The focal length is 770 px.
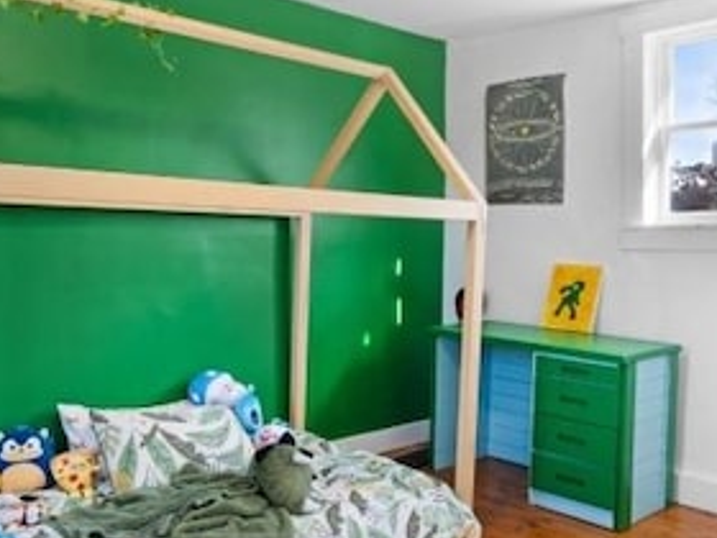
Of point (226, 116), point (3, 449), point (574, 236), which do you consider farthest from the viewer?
point (574, 236)

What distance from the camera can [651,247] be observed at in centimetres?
380

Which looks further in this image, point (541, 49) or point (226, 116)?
point (541, 49)

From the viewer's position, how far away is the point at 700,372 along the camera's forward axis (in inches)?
145

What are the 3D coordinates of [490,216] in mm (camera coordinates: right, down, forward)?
(739, -303, 4443)

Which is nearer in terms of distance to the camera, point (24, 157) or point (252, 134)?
point (24, 157)

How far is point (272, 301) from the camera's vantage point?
3670 mm

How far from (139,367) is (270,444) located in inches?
25.4

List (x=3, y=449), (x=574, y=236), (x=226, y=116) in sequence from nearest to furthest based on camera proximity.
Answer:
(x=3, y=449) → (x=226, y=116) → (x=574, y=236)

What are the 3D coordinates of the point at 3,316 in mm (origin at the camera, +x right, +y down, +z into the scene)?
(-1314, 174, 2768)

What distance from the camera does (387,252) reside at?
13.9 feet

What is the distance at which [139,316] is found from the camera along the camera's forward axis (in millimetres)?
3170

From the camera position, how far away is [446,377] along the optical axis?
4134mm

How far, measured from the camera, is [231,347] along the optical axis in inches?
139

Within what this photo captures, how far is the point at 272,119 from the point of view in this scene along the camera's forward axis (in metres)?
3.66

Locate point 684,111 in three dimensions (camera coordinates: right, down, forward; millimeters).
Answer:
(1562, -763, 3809)

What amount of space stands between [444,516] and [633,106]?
2200 mm

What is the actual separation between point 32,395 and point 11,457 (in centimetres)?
26

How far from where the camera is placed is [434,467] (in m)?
4.05

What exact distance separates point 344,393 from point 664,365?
1545 mm

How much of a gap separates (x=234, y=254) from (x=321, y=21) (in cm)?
130

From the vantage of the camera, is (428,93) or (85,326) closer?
(85,326)

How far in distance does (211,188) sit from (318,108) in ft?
6.17
